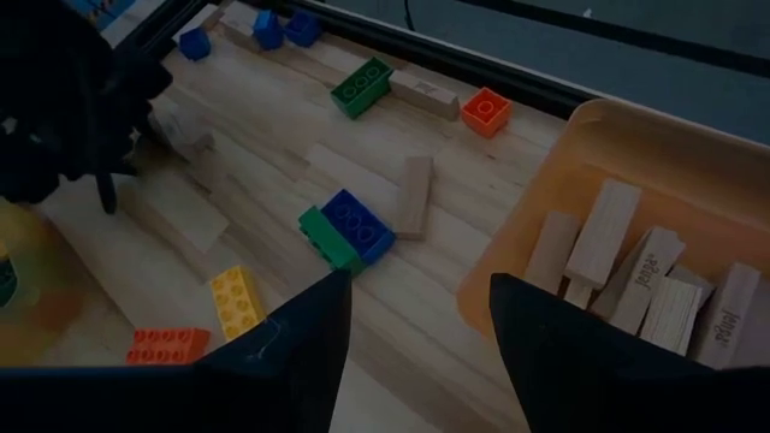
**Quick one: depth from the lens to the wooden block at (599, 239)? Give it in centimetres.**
It's about 25.9 cm away.

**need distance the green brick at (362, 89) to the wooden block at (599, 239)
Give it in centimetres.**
They're about 26.6 cm apart.

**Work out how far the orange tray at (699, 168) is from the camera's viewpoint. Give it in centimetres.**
I'd estimate 27.6 cm.

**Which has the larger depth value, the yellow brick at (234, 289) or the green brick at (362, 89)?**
That's the green brick.

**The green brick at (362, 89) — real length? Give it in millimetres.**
Approximately 69 mm.

